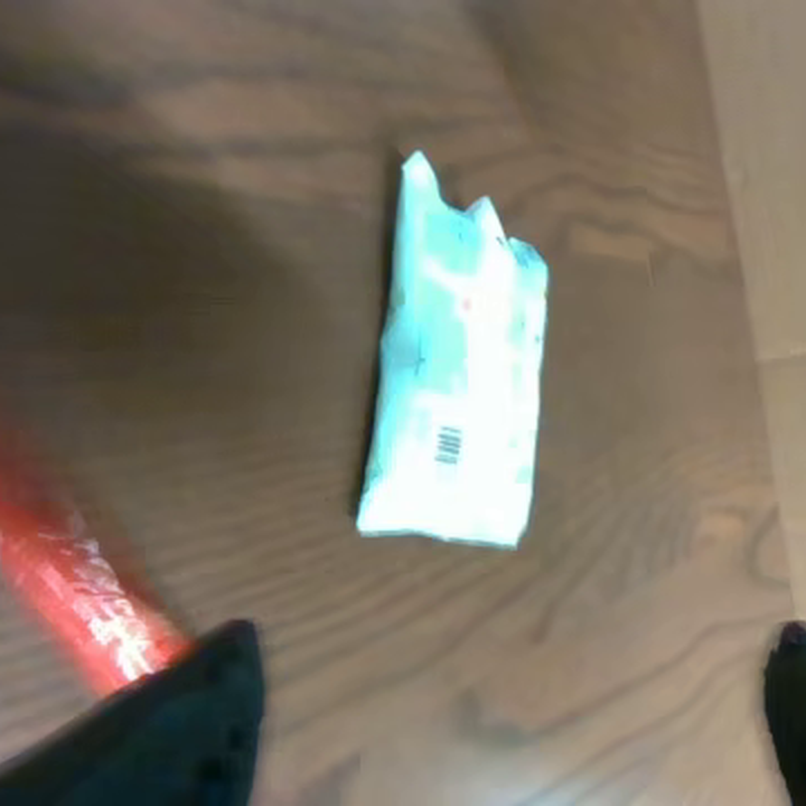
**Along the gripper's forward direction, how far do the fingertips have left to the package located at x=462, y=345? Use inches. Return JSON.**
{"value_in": 6.9}

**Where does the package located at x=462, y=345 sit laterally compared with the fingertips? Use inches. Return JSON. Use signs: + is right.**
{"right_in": -0.7}

